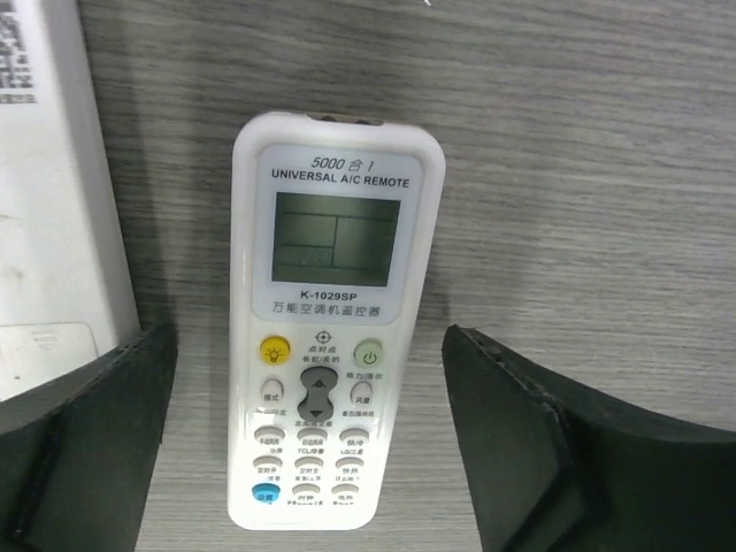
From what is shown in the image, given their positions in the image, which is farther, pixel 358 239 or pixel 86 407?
pixel 358 239

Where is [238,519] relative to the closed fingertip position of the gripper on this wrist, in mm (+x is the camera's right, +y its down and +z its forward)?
(-26, 59, 5)

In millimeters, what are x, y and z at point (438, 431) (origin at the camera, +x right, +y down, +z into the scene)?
(25, 56, 182)

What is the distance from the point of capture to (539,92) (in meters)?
0.134

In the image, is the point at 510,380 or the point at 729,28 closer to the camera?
the point at 510,380

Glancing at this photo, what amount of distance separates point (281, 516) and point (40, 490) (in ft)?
0.323

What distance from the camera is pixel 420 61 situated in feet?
0.411

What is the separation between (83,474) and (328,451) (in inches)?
2.99

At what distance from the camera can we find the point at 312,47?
120 millimetres

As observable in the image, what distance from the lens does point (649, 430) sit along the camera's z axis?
0.240ft

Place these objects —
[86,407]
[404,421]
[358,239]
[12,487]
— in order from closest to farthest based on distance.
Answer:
[12,487], [86,407], [358,239], [404,421]

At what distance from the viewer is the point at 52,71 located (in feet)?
0.318

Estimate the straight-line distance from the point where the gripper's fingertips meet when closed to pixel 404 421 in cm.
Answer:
5.2

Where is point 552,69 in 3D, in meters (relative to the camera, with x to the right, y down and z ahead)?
(0.047, -0.053, 0.132)

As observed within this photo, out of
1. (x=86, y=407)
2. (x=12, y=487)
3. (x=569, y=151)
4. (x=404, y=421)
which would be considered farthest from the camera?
(x=404, y=421)

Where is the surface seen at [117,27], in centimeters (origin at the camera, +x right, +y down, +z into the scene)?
(-5.8, -5.8, 11.1)

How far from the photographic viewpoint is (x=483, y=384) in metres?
0.121

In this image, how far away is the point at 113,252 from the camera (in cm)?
12.1

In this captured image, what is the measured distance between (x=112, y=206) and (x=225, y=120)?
0.037 m

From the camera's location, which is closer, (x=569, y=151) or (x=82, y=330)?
(x=82, y=330)

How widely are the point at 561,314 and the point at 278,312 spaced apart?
95 mm

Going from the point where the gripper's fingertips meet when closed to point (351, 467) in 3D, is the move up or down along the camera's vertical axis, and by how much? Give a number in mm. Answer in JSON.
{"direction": "down", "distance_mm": 39}

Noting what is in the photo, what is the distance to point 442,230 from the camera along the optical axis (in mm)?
147

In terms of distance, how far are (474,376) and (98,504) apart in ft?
0.289

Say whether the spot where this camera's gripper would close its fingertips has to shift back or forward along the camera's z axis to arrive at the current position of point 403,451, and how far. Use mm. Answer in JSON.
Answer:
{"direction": "forward", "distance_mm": 35}

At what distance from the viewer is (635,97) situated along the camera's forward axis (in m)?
0.138
